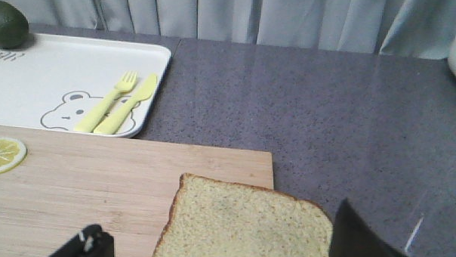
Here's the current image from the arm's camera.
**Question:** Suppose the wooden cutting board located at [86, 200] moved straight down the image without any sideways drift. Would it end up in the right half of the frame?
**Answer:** no

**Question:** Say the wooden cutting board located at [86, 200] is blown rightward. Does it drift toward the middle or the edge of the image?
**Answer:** the middle

